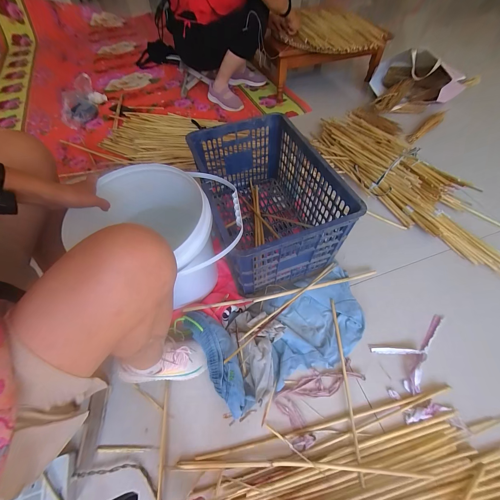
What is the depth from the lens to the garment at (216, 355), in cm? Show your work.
Edges: (194, 312), (245, 413)
Actual size across the line of sight ≈ 29.5 cm
Size in pixels = √((245 - 194)² + (413 - 312)²) = 113 px
Focal length ≈ 230 px
Depth = focal length × actual size / size in pixels = 230 × 29.5 / 113 = 60.0 cm
